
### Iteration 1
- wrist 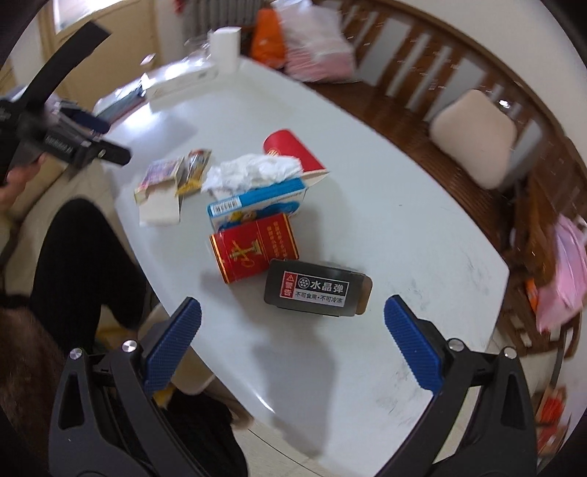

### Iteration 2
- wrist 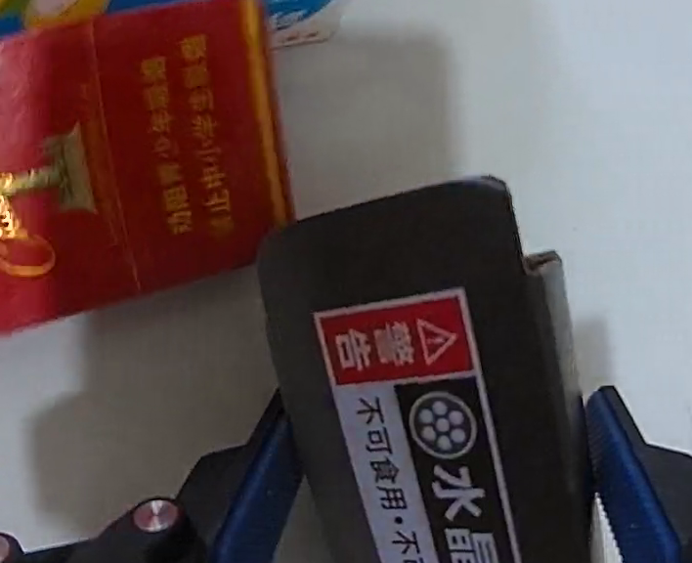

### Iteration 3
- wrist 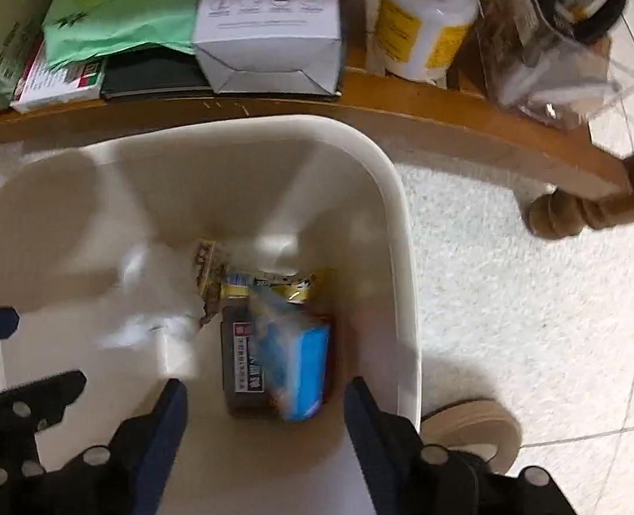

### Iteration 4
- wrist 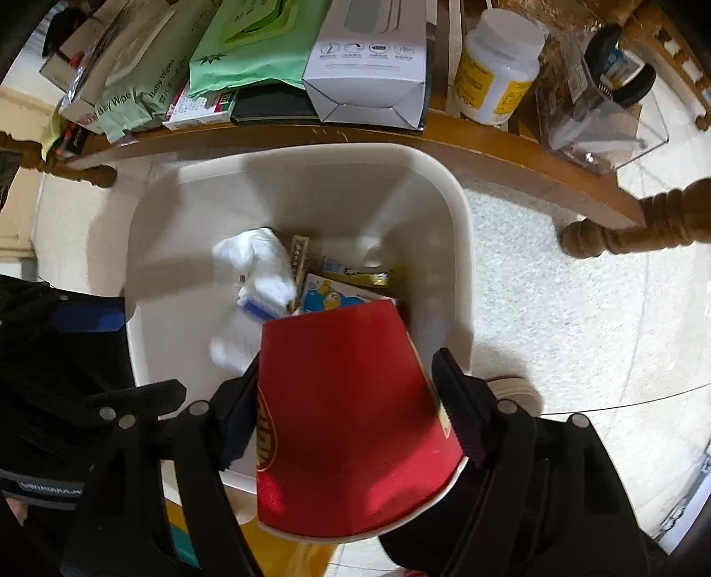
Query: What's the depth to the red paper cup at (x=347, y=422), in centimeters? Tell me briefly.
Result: Close to 7.9 centimetres.
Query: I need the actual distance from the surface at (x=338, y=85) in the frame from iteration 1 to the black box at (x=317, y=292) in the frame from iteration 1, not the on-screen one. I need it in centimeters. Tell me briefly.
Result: About 107.5 centimetres.
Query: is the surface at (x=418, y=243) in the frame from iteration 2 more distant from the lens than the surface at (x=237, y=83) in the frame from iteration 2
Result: No
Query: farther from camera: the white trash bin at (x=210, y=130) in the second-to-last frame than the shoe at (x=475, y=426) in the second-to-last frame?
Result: No
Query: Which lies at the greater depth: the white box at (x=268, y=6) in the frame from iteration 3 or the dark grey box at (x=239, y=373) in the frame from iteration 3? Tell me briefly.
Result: The dark grey box lies farther out.
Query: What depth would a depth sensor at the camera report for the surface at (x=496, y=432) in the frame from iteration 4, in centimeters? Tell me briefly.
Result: I'd say 6.7 centimetres.
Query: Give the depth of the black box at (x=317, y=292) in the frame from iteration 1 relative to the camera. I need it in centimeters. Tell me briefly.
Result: About 22.1 centimetres from the camera.
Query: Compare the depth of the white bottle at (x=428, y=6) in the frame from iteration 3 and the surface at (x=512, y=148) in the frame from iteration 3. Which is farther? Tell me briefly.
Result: The farther one is the surface at (x=512, y=148) in the frame from iteration 3.
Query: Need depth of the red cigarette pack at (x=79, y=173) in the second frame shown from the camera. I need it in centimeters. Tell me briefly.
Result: Roughly 10.3 centimetres from the viewpoint.
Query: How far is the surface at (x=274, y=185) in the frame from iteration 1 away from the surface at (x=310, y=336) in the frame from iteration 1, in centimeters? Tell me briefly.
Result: Close to 17.0 centimetres.
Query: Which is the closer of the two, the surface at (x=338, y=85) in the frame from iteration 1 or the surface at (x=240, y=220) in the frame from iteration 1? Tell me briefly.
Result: It looks like the surface at (x=240, y=220) in the frame from iteration 1 is nearer.
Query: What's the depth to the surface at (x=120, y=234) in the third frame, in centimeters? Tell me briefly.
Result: Roughly 24.8 centimetres.
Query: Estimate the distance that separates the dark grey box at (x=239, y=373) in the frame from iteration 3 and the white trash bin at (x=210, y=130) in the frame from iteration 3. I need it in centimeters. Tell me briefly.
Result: It comes to 24.2 centimetres.
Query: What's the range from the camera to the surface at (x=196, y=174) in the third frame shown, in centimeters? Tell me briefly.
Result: Estimated at 17.9 centimetres.
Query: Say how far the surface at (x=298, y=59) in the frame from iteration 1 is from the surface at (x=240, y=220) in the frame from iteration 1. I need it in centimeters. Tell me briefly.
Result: roughly 92.5 centimetres
